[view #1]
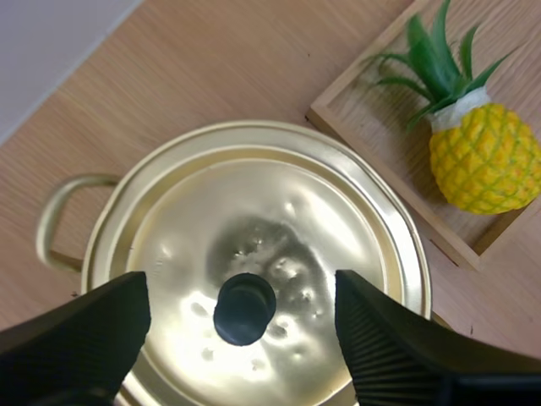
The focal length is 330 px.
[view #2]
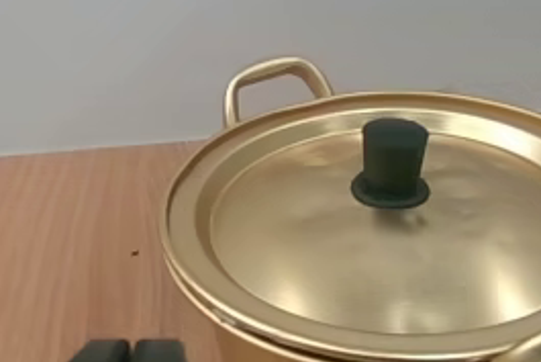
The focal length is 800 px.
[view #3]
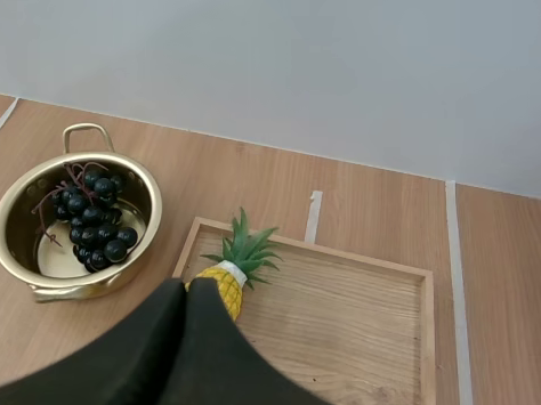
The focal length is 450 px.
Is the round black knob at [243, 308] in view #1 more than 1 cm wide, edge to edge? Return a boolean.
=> True
